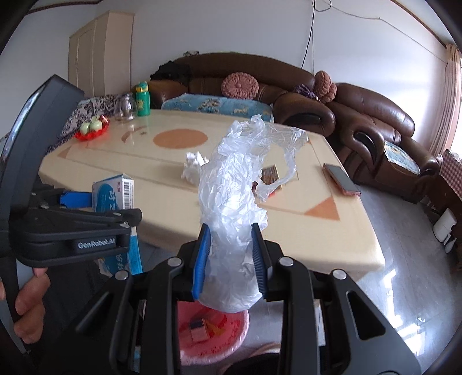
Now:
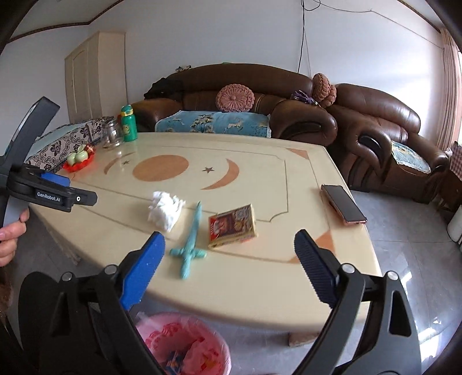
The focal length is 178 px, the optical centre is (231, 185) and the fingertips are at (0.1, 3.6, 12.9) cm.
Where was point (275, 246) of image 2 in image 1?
[292, 202]
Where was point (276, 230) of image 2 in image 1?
[291, 192]
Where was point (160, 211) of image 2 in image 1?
[195, 169]
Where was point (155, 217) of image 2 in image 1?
[189, 174]
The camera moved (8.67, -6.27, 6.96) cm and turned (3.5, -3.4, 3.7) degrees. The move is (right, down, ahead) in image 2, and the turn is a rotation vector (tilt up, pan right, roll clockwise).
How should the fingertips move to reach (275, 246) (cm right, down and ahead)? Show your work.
Match in image 1: (292, 202)
Lens distortion: too large to triangulate
Depth by eye ≈ 32.1 cm
Right of the camera ≈ 8.5 cm
Down from the camera ≈ 11.8 cm
Offset = (right, down, depth) − fingertips = (8.5, 11.8, 32.1) − (0.1, 3.6, 12.9) = (8.4, 8.2, 19.2) cm
Between the fingers? no
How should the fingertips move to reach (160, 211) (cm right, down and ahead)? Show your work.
Match in image 1: (195, 169)
Lens distortion: too large to triangulate
Depth by eye ≈ 32.6 cm
Right of the camera ≈ -13.8 cm
Down from the camera ≈ 5.1 cm
Offset = (right, down, depth) − fingertips = (-13.8, 5.1, 32.6) − (0.1, 3.6, 12.9) = (-13.9, 1.5, 19.7) cm
Between the fingers? no
